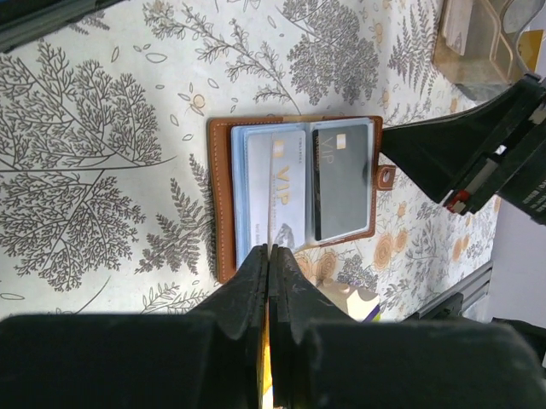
Of the point at (284, 112) and the point at (145, 48), which has the smaller depth? Tell me briefly. The point at (145, 48) is in front.
how far apart the point at (125, 273) and the point at (169, 31)
In centimetres, please. No need to be exact. Tell me briefly. Best guess: 13cm.
Which is more close to camera, the point at (517, 77) or the point at (29, 108)? Tell me briefly. Going with the point at (29, 108).
Now determine: the point at (455, 284) or the point at (125, 273), which is farther from the camera? Tell me briefly. The point at (455, 284), I'd say.
distance from camera to the point at (169, 31), in centimetres? No need to be exact. Tell me briefly. It's roughly 19cm from the lens.
What is the Euclidean distance between the point at (145, 48) and the point at (517, 77), in centimetres? No need to be exact. Tell me briefly. roughly 45cm
